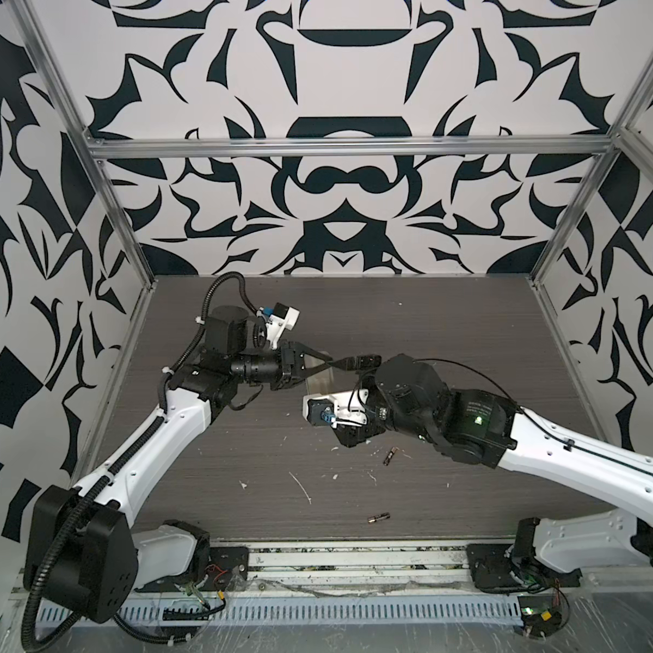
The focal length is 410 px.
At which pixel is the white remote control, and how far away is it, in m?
(323, 382), 0.710 m
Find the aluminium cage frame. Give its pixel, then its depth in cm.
(607, 144), 93.5 cm
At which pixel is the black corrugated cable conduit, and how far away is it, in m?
(48, 566), 0.362 m
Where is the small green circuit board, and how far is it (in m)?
(541, 616), 0.715 m
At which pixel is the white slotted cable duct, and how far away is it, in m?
(451, 610), 0.716 m
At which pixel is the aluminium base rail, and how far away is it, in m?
(308, 567), 0.766 m
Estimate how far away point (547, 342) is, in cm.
112.6
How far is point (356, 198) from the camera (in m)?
1.07
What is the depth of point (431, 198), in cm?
107.8
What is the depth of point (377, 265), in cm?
124.6
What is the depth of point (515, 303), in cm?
121.2
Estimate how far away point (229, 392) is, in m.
0.61
